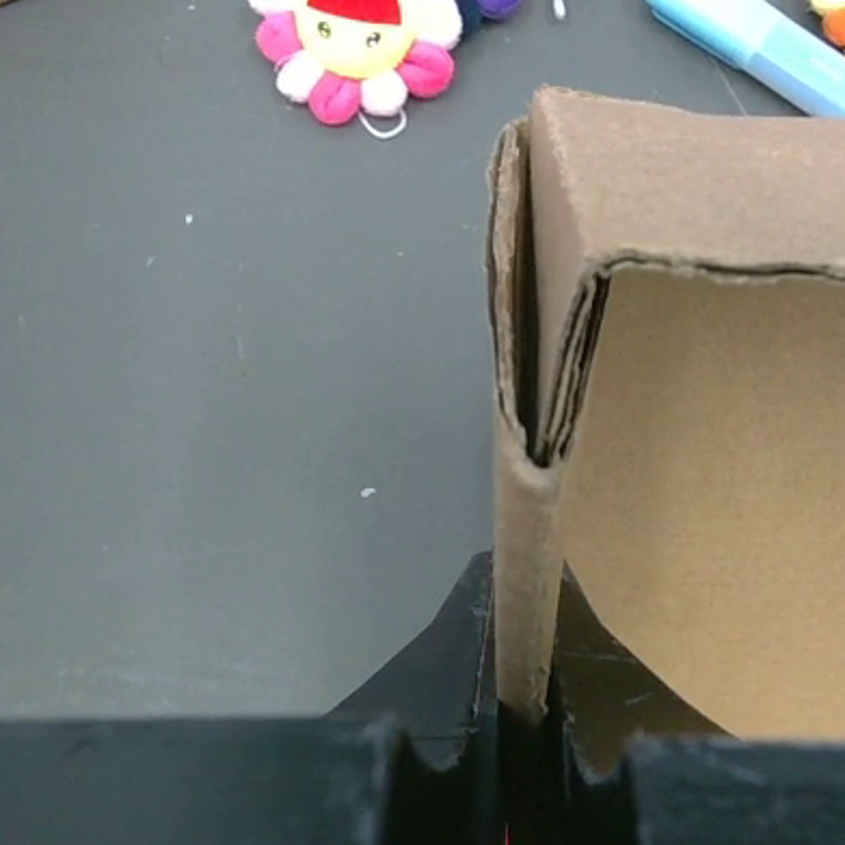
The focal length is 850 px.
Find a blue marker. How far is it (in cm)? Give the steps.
Position in the image: (701, 1)
Opposite edges: (765, 84), (802, 28)
Size in the image = sqrt((802 - 765)^2 + (84 - 28)^2) = 67 px
Actual size ≈ 2.2 cm
Depth = focal length * actual size / size in the image = 850 * 2.2 / 67 = 27.9 cm
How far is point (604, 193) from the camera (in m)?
0.083
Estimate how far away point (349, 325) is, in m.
0.259
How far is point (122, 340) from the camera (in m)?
0.252
